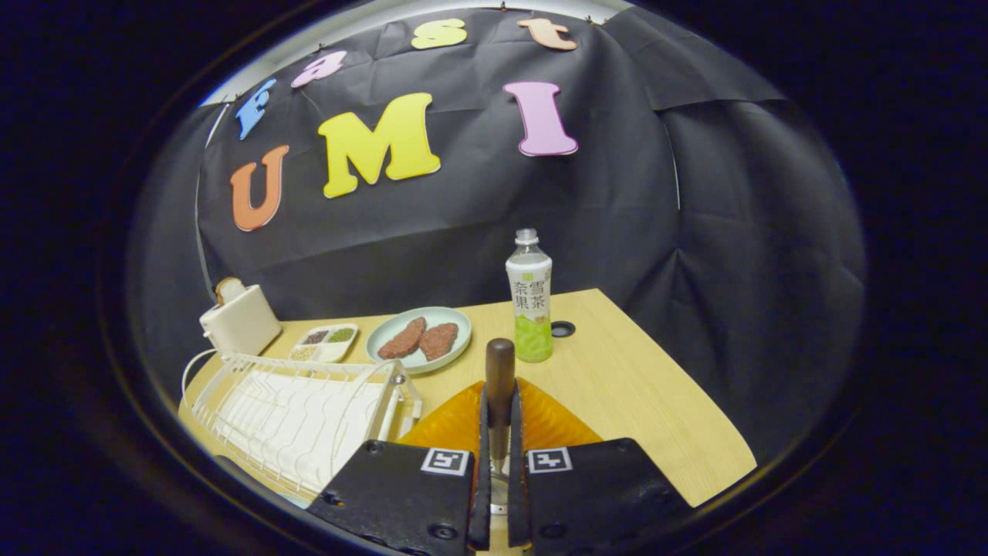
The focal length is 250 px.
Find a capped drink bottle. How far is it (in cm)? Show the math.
Position in the image: (529, 309)
Edge pixels: (512, 295), (550, 295)
Apparent size = 550 - 512 = 38 px
Actual size ≈ 4.7 cm
Depth = focal length × actual size / apparent size = 250 × 4.7 / 38 = 30.9 cm
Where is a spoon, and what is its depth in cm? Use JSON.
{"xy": [499, 385], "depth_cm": 10.9}
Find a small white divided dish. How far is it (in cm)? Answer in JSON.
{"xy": [326, 342], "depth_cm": 43.6}
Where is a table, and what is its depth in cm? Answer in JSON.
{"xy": [617, 385], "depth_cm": 28.0}
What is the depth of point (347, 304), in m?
0.633
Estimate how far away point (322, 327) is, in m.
0.515
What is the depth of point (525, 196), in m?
0.577
